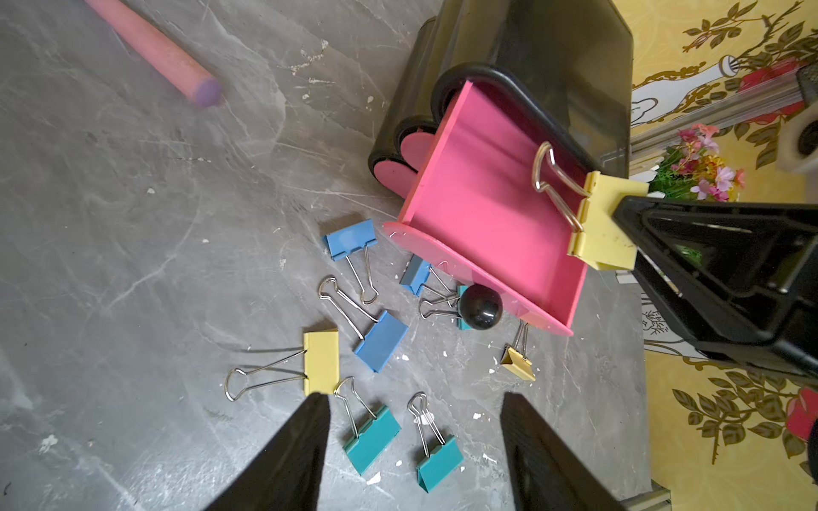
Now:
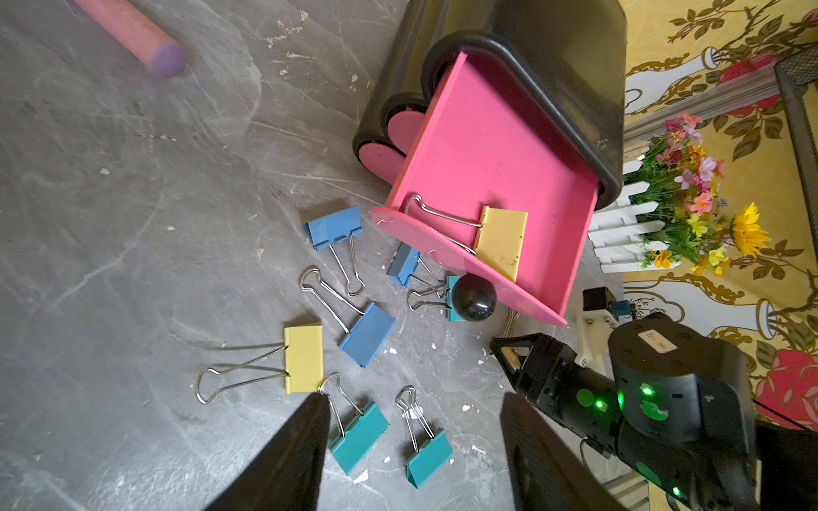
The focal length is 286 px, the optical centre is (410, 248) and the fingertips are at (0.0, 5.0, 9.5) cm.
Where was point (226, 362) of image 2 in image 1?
[251, 363]
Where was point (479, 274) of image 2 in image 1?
[486, 284]
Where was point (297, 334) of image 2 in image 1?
[315, 339]
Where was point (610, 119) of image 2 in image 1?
[614, 134]
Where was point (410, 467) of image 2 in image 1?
[420, 472]
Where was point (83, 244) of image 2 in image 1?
[132, 255]
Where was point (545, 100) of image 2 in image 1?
[547, 122]
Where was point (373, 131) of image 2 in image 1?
[387, 150]
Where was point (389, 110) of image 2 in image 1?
[402, 131]
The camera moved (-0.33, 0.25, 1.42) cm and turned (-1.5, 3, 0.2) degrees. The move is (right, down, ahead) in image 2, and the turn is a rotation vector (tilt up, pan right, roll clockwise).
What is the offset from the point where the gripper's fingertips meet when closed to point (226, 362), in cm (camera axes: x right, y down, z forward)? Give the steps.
Same point in image 1: (251, 363)
Lens distortion: small
With the camera's turn undone = (251, 363) rotated by (1.5, -3, -0.2) degrees = (233, 358)
Shift in x = 233 − 226 = 7 px, too small to triangulate
Estimated depth ≈ 22.0 cm
Right of the camera ≈ -14.2 cm
Down from the camera ≈ 8.2 cm
Offset = (right, down, depth) − fingertips = (-14.2, 8.2, 22.0) − (0.0, 5.0, 9.5) = (-14.2, 3.2, 12.5) cm
Between the fingers? no
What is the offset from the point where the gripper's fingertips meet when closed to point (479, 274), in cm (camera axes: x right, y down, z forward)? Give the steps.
Same point in image 1: (486, 284)
Lens distortion: small
With the camera's turn undone = (486, 284) rotated by (1.5, -3, -0.2) degrees = (470, 276)
Shift in x = 470 − 479 = -9 px, too small to triangulate
Estimated depth ≈ 18.7 cm
Right of the camera = (x − centre x) × depth / focal length = (479 − 410) × 18.7 / 286 = 4.5 cm
Down from the camera = (y − centre y) × depth / focal length = (274 − 248) × 18.7 / 286 = 1.7 cm
Offset = (right, down, depth) − fingertips = (4.5, 1.7, 18.7) − (0.0, 5.0, 9.5) = (4.5, -3.3, 9.2) cm
Between the fingers? no
